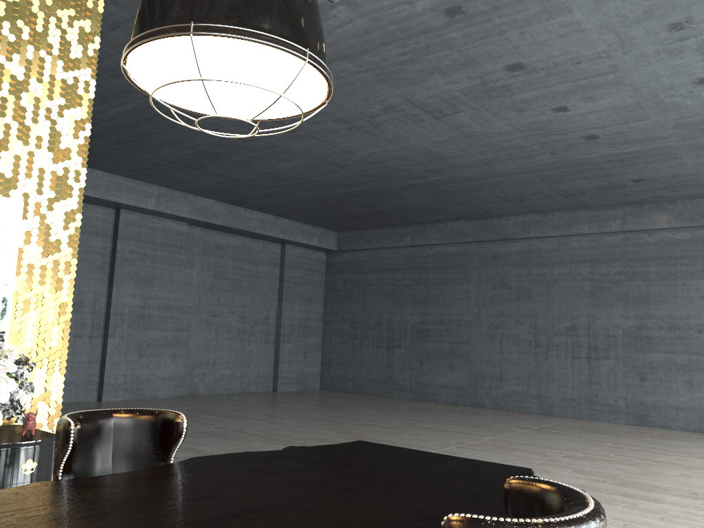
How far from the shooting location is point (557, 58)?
619cm

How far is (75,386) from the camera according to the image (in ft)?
37.9

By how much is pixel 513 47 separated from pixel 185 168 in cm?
676

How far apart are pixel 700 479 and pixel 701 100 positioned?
4.37m

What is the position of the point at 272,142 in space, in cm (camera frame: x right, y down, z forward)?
(-121, -176, 930)

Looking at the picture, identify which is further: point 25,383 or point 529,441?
point 529,441

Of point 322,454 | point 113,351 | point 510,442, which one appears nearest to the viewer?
point 322,454

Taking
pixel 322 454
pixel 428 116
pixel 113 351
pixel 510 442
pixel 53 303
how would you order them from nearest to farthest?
pixel 322 454 < pixel 53 303 < pixel 428 116 < pixel 510 442 < pixel 113 351

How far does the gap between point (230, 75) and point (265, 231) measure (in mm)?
12706

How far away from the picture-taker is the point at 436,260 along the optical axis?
15.0m

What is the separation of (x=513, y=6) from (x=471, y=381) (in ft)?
33.4

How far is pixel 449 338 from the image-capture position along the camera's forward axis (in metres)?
14.5

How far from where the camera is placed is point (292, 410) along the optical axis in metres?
11.8

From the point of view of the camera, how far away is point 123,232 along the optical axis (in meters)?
12.3

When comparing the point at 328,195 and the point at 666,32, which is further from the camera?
the point at 328,195

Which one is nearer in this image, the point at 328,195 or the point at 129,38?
the point at 129,38

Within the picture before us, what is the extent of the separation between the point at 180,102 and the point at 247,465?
1.38 metres

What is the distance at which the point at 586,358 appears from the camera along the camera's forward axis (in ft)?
41.1

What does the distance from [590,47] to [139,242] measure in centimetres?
961

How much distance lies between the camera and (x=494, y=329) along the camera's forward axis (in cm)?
1385

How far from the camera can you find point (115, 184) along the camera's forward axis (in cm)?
1164

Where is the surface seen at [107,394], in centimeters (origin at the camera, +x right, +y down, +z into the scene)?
(-476, 267, 1188)

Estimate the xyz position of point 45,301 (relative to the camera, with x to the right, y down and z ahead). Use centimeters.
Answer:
(-226, 32, 450)
